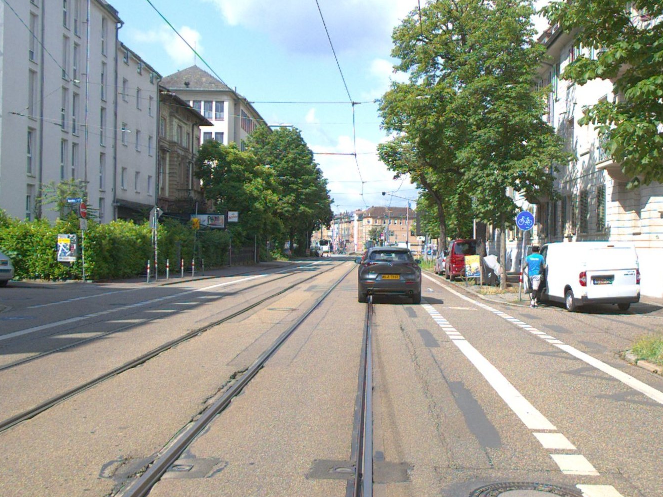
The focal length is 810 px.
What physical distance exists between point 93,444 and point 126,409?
4.50ft

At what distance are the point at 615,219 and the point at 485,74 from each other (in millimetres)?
7035

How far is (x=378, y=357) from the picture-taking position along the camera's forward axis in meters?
11.4

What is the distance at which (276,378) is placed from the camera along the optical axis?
31.2ft

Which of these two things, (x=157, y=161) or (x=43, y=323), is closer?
(x=43, y=323)

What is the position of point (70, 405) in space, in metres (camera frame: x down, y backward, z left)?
(1.43, -7.96, 2.49)

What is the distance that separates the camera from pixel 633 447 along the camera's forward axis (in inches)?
247

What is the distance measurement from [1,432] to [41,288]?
25.4 meters

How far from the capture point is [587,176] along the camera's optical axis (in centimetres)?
3309

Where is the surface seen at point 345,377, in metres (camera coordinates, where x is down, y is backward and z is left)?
(1.45, -9.58, -0.17)

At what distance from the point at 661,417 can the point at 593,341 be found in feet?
21.3

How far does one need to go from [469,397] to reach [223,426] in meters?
2.62

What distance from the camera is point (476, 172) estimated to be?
119 ft

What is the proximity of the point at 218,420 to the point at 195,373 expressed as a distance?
8.63 ft

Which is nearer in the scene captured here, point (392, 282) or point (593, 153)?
point (392, 282)

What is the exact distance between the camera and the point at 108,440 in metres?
6.53

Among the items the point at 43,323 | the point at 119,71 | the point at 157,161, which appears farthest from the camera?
the point at 157,161

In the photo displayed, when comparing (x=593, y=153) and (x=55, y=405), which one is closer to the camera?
(x=55, y=405)

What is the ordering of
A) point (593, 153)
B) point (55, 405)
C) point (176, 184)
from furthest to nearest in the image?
point (176, 184) > point (593, 153) > point (55, 405)

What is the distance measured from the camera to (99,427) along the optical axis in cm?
693

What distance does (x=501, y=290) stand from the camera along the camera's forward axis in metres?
29.4

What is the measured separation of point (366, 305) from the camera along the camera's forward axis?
21.6 m

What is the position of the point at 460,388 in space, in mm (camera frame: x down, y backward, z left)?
(1454, -8726, -1401)
